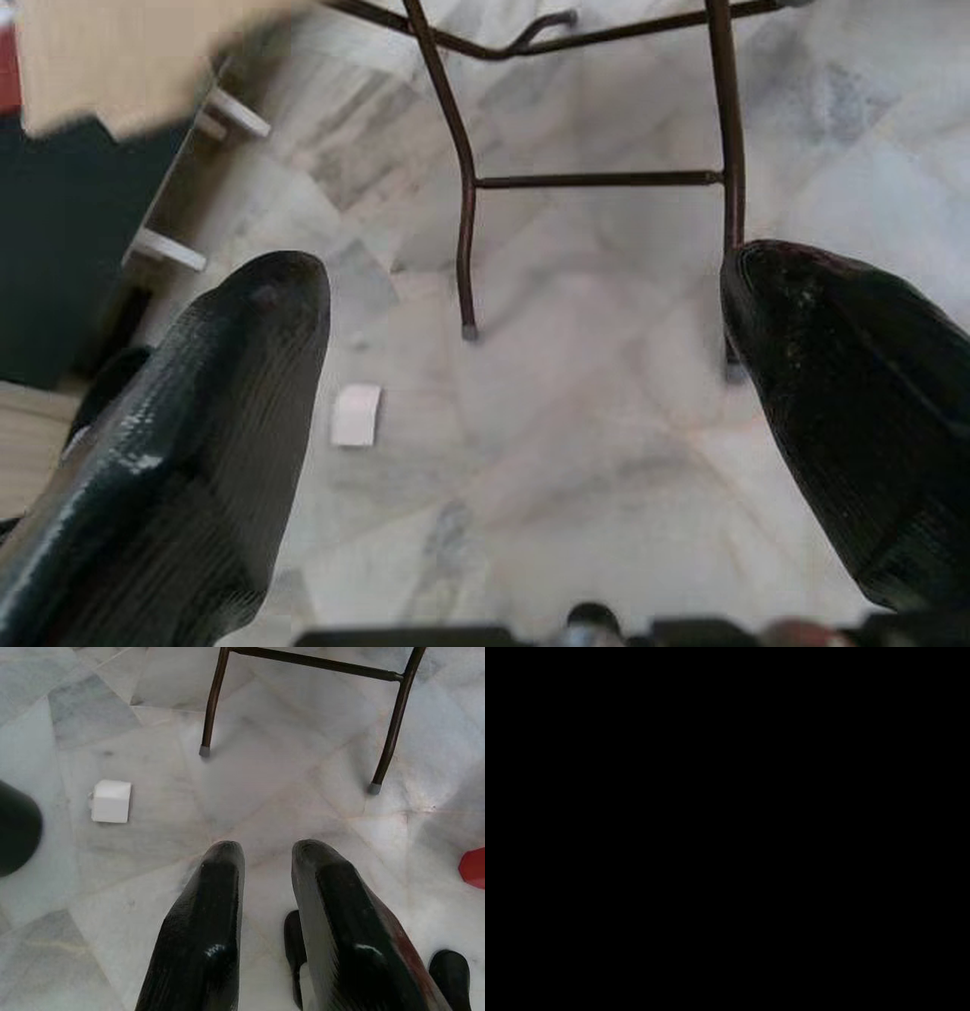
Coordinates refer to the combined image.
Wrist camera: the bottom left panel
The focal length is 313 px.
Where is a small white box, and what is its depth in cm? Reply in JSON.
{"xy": [110, 801], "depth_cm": 74.6}
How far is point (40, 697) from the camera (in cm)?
86.2
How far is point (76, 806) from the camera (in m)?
0.774
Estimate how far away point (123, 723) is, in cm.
82.0
